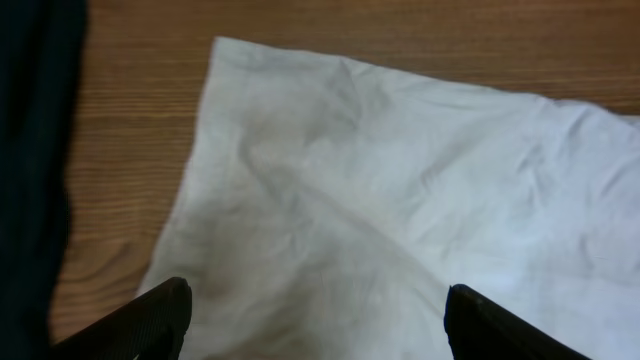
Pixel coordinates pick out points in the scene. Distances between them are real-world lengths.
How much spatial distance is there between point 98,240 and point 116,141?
7.1cm

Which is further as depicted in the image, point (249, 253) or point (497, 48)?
point (497, 48)

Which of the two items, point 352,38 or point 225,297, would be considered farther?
point 352,38

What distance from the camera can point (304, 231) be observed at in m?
0.24

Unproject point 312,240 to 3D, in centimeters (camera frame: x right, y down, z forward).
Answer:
(-0.6, 4.3, 23.6)

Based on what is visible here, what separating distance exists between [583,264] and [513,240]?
0.06 metres

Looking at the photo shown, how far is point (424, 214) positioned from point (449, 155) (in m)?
0.05

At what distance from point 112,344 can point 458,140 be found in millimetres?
246

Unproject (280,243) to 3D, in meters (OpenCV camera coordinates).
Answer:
(-0.029, 0.045, 0.234)

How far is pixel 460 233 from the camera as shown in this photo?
24.3 centimetres

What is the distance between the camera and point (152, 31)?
0.790 feet

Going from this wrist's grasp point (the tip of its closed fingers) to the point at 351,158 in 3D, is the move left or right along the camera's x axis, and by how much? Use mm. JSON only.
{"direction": "right", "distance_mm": 23}

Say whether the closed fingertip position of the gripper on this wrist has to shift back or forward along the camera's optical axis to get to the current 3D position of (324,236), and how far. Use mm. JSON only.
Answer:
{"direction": "forward", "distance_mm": 141}

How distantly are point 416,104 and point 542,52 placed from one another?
0.12m

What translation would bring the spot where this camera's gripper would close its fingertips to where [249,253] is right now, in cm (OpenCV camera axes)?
(-5.0, 1.8, 13.7)

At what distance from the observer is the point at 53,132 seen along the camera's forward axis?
0.22m

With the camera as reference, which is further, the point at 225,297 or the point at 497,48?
the point at 497,48

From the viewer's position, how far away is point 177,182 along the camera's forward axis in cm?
23.3

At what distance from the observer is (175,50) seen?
24.1 centimetres

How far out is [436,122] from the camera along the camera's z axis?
249 millimetres

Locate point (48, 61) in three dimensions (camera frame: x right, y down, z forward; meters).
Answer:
(-0.189, -0.083, 0.222)

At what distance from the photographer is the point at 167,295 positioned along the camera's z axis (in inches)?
3.21

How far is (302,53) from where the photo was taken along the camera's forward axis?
0.25 meters

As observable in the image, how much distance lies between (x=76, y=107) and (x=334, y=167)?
19.2 cm

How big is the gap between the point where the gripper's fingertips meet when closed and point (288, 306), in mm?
148
